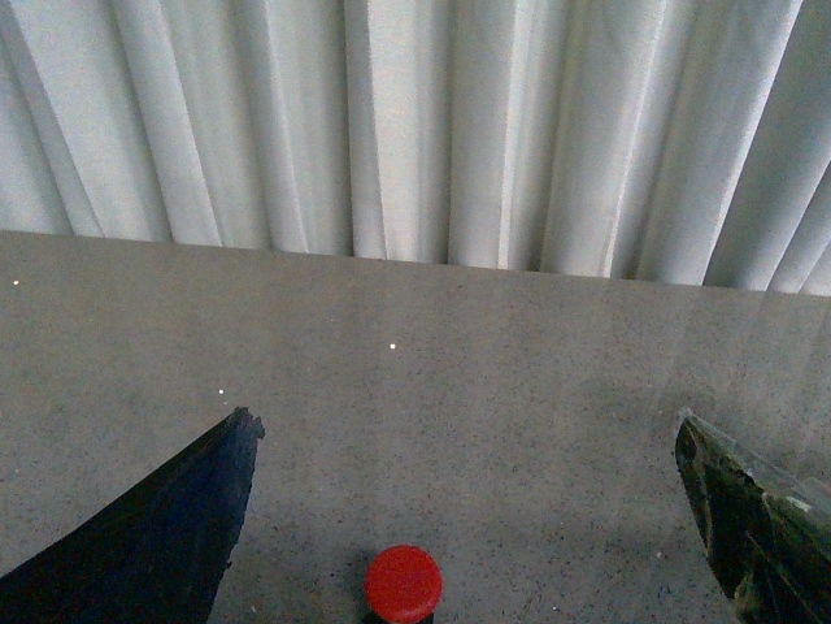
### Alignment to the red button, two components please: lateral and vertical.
Needs 1.4 centimeters left and 15.8 centimeters down to point at the red button.

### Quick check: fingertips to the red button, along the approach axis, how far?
That'd be 6.9 centimeters.

